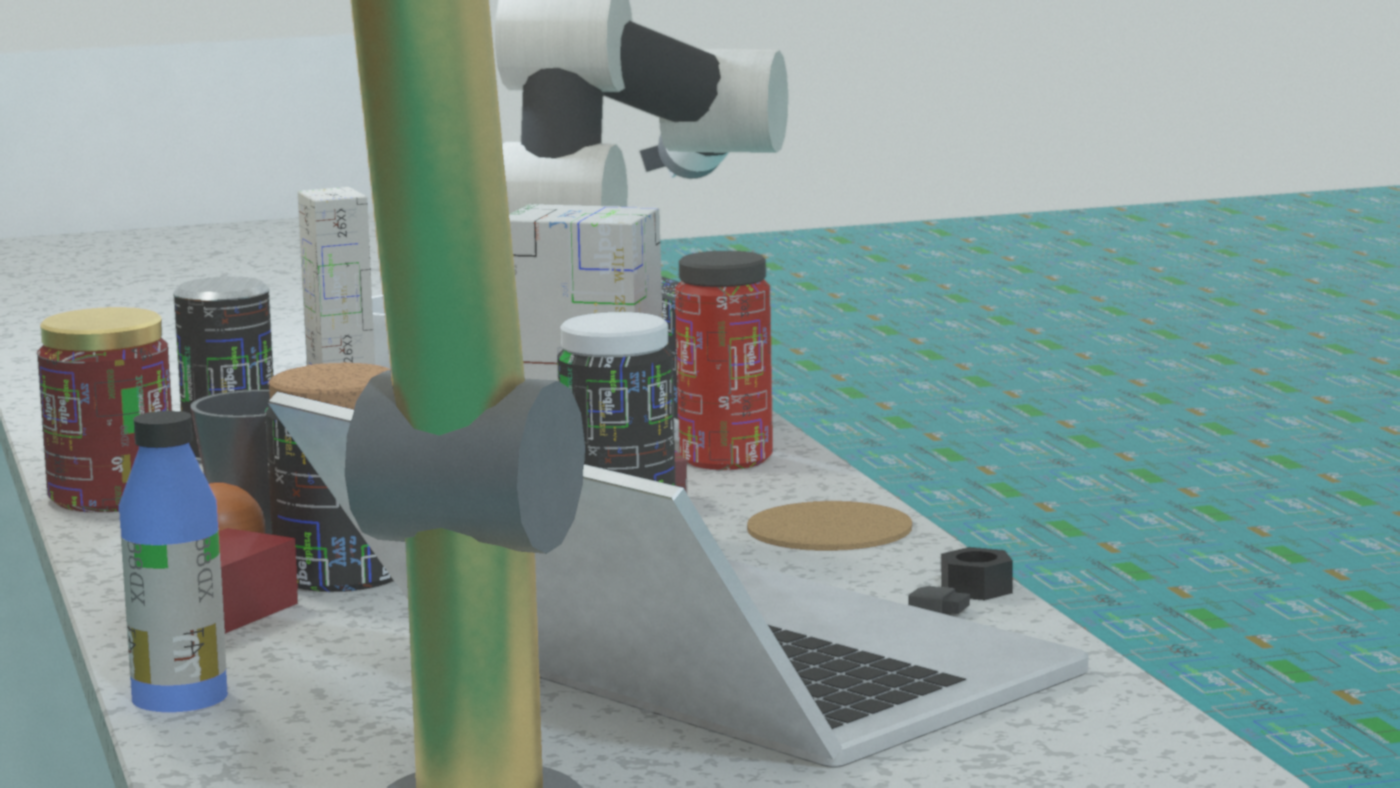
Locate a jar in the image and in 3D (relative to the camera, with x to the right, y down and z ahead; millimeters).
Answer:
(724, 360), at (16, -23, 2087)

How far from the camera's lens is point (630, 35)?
2.39 meters

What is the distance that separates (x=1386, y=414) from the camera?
16.351 ft

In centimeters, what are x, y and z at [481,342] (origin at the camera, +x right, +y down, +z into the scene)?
(-9.3, -2.2, 132.6)

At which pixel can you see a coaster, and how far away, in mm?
(829, 525), 1954 mm

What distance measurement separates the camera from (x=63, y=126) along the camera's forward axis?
3058 mm

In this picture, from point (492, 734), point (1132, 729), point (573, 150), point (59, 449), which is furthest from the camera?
point (573, 150)

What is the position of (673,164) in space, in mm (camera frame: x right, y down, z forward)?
(-22, -193, 2618)

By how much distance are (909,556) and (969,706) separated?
0.31 metres

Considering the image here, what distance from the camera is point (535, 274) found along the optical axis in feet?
7.01

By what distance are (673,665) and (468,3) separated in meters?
0.42

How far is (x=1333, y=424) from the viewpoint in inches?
193.95

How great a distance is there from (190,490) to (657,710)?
0.884 feet

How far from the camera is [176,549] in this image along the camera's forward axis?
161.9 cm

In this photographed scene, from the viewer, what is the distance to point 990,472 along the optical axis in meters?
4.68

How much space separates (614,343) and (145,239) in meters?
1.28

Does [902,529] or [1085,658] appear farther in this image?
[902,529]

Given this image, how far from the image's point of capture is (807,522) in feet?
6.43

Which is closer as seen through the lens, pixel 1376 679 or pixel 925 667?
pixel 925 667
